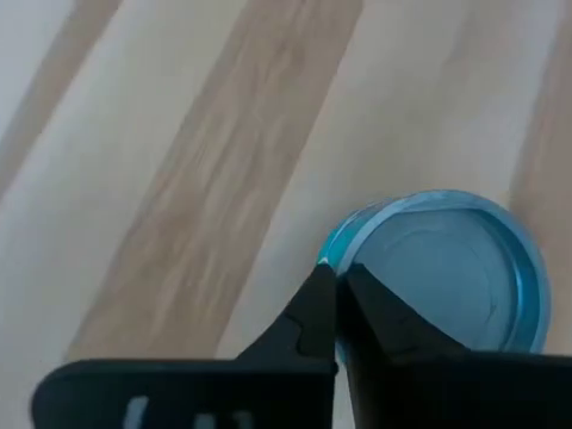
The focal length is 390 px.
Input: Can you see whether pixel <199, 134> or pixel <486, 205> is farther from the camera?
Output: Pixel <199, 134>
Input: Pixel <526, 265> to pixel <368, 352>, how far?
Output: 7.8 cm
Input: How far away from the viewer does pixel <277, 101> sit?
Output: 14.6 cm
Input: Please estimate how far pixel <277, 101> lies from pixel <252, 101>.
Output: 1.0 cm
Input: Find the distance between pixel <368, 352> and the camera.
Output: 6.9 cm
